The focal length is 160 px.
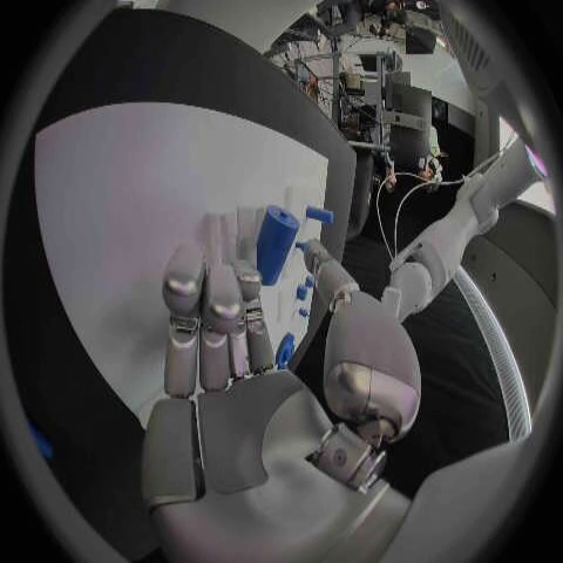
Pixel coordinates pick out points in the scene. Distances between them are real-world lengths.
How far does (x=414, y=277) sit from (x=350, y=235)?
118.3cm

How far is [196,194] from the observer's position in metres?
0.100

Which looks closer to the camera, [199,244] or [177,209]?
[177,209]

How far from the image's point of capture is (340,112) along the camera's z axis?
33.40 inches

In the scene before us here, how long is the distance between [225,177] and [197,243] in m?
0.049

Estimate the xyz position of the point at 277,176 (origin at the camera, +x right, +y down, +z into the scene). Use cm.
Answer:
(0.0, -9.6, 16.7)

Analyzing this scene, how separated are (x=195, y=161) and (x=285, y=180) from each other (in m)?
0.118

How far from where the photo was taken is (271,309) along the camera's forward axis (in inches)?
9.47

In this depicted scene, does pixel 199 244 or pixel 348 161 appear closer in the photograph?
pixel 199 244

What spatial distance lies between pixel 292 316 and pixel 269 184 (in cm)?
22.4

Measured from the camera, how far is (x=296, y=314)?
0.343m

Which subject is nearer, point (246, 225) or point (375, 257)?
point (246, 225)

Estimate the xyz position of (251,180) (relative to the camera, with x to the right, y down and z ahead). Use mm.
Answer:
(-25, -78, 139)

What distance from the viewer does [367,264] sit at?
1792 mm

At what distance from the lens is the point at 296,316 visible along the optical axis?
1.131 ft

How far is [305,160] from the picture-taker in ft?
0.679

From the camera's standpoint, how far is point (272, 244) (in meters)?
0.142
